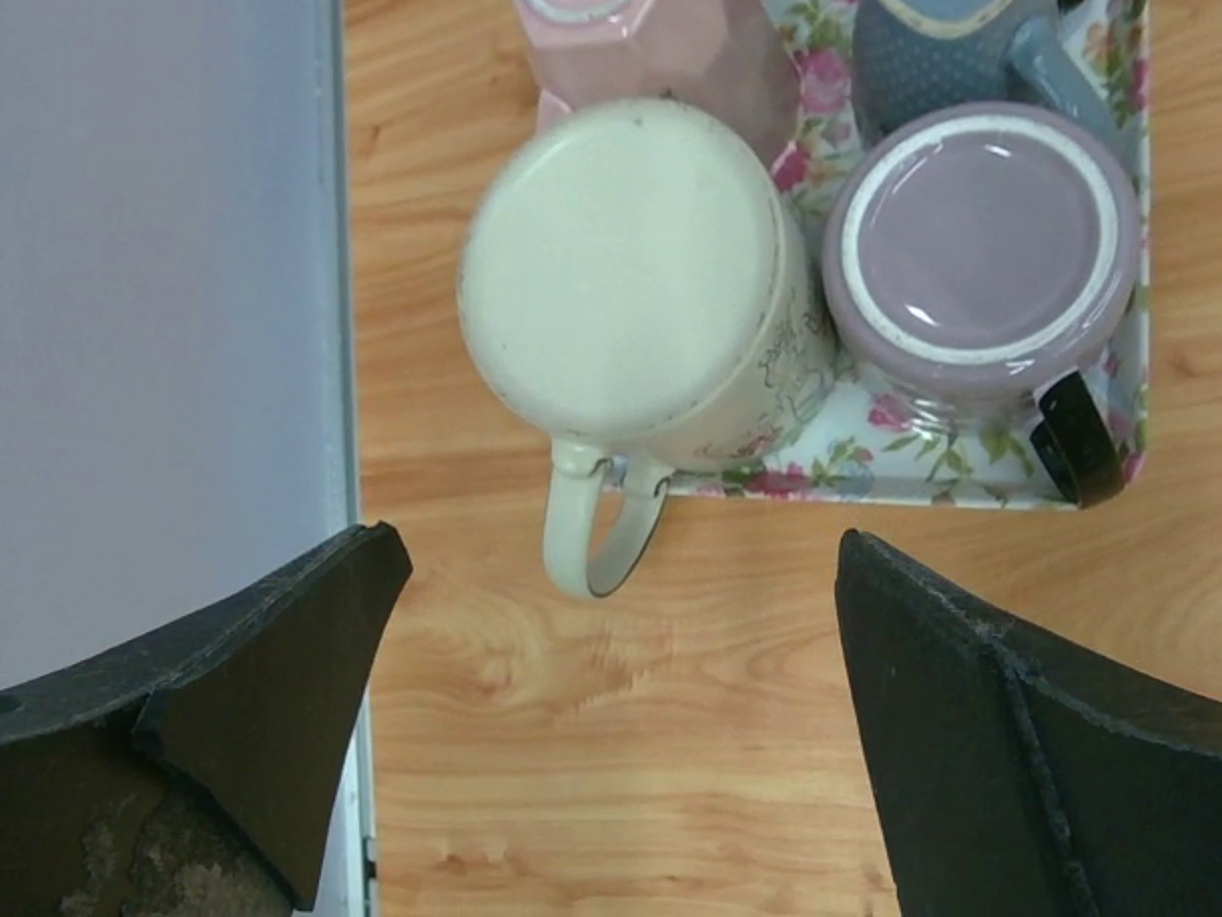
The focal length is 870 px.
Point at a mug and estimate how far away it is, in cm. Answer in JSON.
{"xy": [651, 336], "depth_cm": 24.1}
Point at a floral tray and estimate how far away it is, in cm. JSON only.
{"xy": [863, 456], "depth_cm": 32.3}
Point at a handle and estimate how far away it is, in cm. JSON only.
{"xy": [1076, 446], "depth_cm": 24.3}
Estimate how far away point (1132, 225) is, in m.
0.222
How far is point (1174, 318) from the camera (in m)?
0.293
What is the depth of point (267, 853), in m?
0.100
